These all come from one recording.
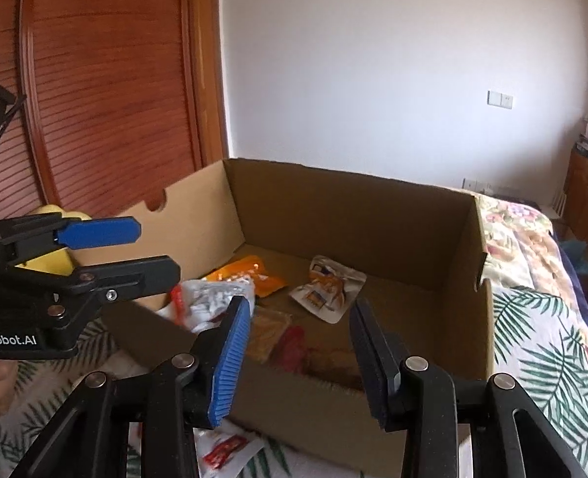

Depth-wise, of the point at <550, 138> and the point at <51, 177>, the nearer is the point at <51, 177>.
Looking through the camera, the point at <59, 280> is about ten centimetres away.
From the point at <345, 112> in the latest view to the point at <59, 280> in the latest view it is one hundred ninety-eight centimetres.
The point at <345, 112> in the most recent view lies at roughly one hundred eighty-four centimetres from the camera.
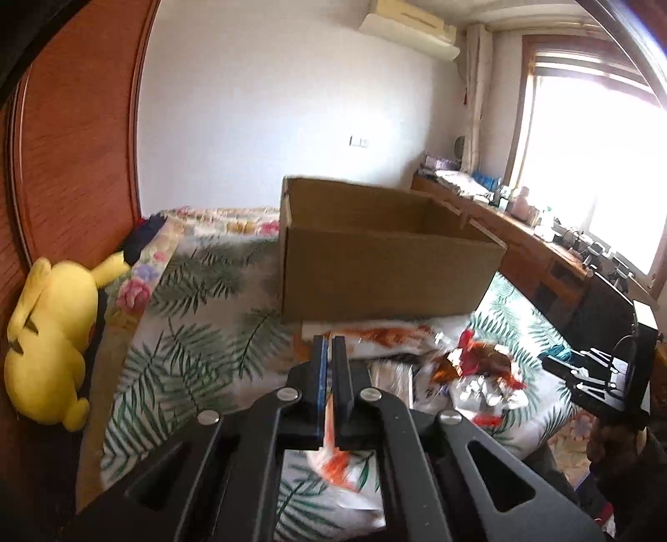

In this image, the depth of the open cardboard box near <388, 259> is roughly twenty-six centimetres.
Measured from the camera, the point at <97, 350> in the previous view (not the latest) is twenty-six centimetres away.
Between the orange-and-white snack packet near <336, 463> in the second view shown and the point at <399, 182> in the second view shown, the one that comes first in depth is the orange-and-white snack packet near <336, 463> in the second view shown.
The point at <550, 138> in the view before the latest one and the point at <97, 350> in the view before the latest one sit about two hundred twenty-four centimetres from each other.
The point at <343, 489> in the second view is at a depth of fourteen centimetres.
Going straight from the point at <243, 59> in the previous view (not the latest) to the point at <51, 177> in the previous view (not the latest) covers one hundred seventy-one centimetres.
